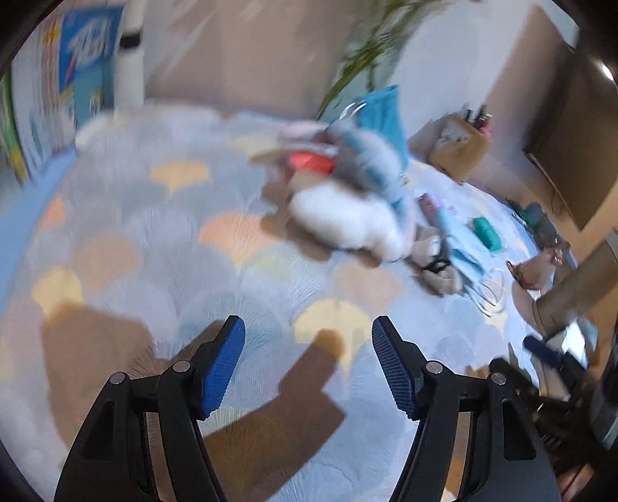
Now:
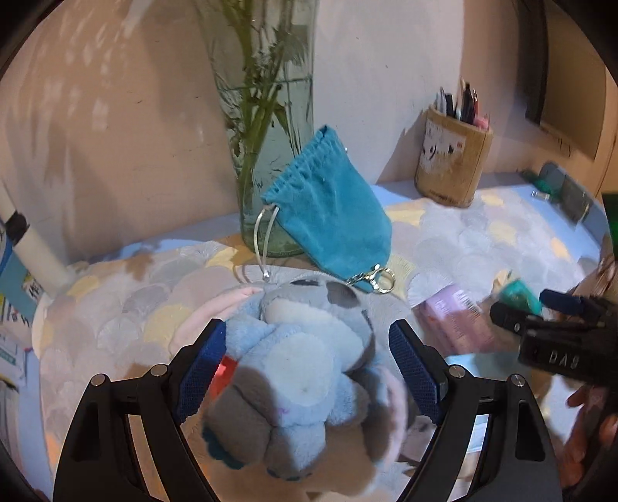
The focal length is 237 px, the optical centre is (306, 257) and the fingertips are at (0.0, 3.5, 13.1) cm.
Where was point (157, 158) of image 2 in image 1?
[274, 56]
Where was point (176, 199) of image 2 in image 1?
[268, 89]
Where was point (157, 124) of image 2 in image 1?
[288, 36]
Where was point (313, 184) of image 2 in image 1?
[379, 107]
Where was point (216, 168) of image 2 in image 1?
[307, 83]
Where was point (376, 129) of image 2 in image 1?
[414, 109]
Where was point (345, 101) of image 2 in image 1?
[404, 83]
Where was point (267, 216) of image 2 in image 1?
[353, 107]
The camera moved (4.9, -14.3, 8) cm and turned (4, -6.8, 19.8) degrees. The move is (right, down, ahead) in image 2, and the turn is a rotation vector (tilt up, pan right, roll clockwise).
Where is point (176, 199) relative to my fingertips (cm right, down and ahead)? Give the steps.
Same point in image 1: (268, 89)
Lens distortion: too large to triangulate
Estimated depth: about 24.3 cm
Right of the camera: about -15.2 cm
Down from the camera: about -6.8 cm
Offset = (right, down, depth) - fingertips = (-15.2, -6.8, 24.3) - (0.0, 3.5, 13.1) = (-15.2, -10.3, 11.2) cm
Between the fingers? no
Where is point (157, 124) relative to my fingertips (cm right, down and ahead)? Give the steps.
Same point in image 1: (288, 36)
Lens distortion: noticeable, but triangulation still works here
With the camera's turn undone = (288, 36) rotated by (-4, 6.8, -19.8) degrees = (250, 81)
Disparity in x = 250 - 157 = 93 px
Pixels from centre = 250 - 306 = -56 px
Depth = (focal length * move right - pixels from centre * move ahead) / disparity = (237 * 4.9 - (-56) * 8) / 93 = (1161.3 - (-448)) / 93 = 1609.3 / 93 = 17.3 cm
Right of the camera: about -14.8 cm
Down from the camera: about -13.2 cm
Offset = (right, down, depth) - fingertips = (-14.8, -13.2, 17.3) - (0.0, 3.5, 13.1) = (-14.8, -16.7, 4.2) cm
Between the fingers? no
